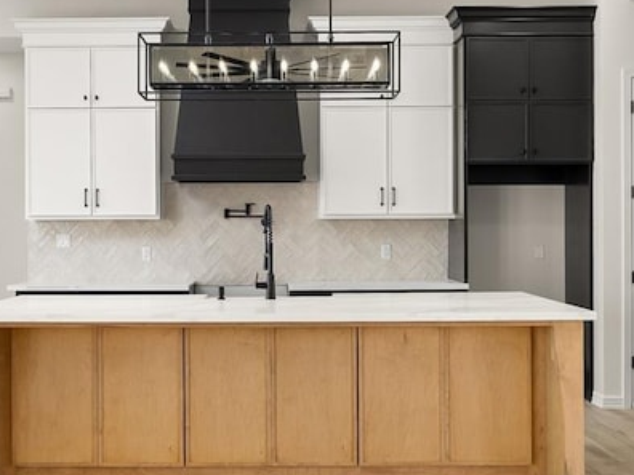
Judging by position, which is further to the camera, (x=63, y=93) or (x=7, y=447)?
(x=63, y=93)

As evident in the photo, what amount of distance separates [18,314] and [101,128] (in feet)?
8.81

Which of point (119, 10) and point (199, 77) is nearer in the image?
point (199, 77)

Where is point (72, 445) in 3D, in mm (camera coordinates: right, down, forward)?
(-1147, 978, 3980)

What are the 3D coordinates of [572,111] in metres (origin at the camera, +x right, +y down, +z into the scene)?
(1.78, -0.88, 6.12)

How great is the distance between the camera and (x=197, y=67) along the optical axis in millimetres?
3852

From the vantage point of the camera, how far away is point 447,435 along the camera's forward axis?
4.04 meters

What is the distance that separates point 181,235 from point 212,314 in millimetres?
2907

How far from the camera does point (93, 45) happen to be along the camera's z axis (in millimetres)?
6125

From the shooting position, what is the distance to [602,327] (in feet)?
19.6

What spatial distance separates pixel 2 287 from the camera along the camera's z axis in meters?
7.50

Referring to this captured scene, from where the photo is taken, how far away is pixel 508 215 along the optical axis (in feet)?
21.8

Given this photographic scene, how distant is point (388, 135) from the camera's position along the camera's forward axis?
6.23m

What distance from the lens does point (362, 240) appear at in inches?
259

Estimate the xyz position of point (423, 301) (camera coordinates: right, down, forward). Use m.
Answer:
(0.52, 0.31, 4.26)

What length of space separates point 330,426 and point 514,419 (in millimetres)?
861

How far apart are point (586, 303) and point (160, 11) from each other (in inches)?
149

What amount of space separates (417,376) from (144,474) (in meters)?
1.36

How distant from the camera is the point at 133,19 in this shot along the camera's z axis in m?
6.10

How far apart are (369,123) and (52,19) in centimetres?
241

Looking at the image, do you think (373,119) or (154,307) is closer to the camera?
(154,307)
